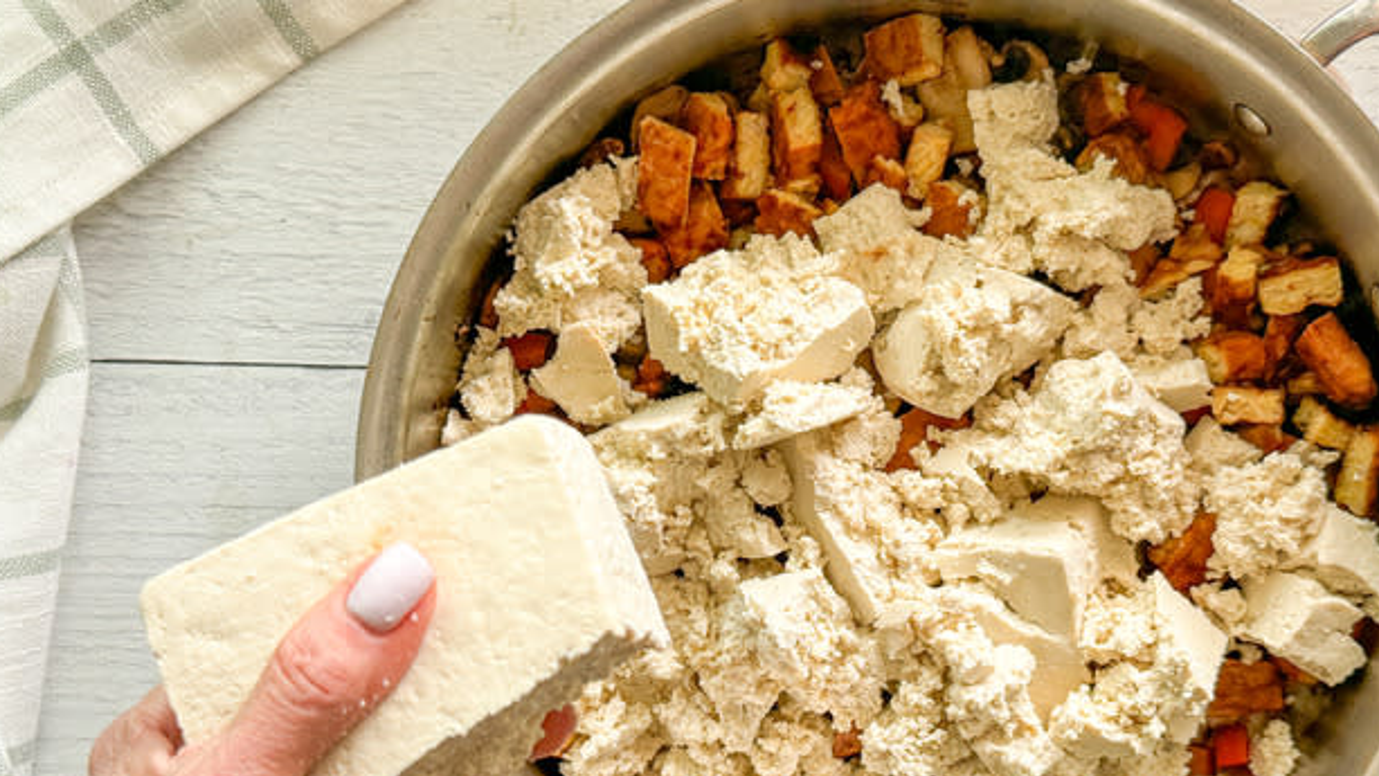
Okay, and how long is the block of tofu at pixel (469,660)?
10.5 cm
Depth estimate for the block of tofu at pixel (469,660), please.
38.1 cm
